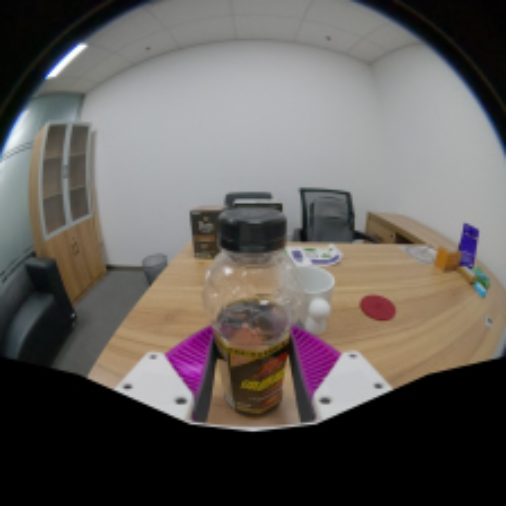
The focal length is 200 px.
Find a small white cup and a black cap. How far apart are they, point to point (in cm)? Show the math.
Small white cup: pixel (317, 283), depth ≈ 33.7 cm
Black cap: pixel (240, 229), depth ≈ 9.3 cm
Difference across the image ≈ 13.7 cm
Depth difference = 33.7 - 9.3 = 24.4 cm
Distance = sqrt(difference across the image^2 + depth difference^2) = sqrt(13.7^2 + 24.4^2) = 28.0 cm
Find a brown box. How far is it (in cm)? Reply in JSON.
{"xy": [204, 217], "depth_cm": 54.7}
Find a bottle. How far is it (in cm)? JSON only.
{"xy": [251, 297], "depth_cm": 9.7}
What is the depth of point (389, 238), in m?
1.118
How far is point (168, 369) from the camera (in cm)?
8.0
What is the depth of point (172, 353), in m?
0.098
